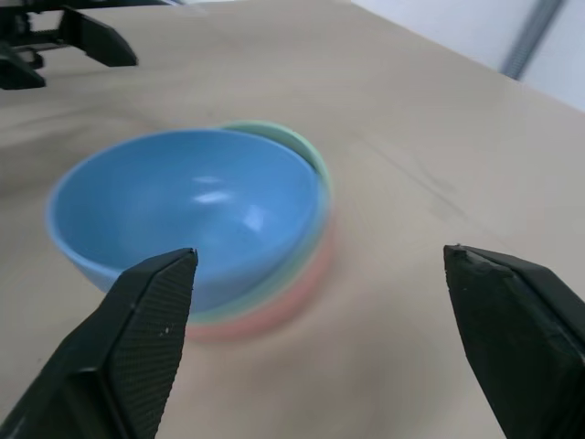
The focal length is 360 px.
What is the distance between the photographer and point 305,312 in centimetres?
21.5

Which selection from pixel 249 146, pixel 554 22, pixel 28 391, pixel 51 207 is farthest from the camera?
pixel 554 22

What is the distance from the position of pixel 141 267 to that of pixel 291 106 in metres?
0.356

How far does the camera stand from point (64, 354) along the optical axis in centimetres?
5.8

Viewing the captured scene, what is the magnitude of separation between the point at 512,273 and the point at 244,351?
0.153 metres

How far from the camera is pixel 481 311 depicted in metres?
0.080

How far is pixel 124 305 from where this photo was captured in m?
0.066

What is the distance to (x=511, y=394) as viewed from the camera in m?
0.071

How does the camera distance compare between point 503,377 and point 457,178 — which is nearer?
point 503,377

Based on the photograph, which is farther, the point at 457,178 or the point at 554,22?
the point at 554,22

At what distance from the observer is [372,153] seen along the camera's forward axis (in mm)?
357

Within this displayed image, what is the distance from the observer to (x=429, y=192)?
322mm

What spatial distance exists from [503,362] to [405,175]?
11.10 inches

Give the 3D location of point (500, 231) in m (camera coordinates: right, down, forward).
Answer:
(0.177, 0.011, 0.298)

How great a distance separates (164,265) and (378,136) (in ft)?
1.113

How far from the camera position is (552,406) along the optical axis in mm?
61

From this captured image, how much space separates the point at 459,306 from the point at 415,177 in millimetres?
264

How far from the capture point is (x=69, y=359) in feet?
0.188

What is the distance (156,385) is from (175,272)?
0.081 ft

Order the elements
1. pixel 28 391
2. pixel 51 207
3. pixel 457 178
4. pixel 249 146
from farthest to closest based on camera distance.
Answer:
pixel 457 178 → pixel 249 146 → pixel 51 207 → pixel 28 391

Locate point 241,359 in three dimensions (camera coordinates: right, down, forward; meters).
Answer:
(-0.024, 0.075, 0.191)

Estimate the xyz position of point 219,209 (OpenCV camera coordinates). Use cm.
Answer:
(-4.6, -0.6, 24.6)

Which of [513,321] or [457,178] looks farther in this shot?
[457,178]
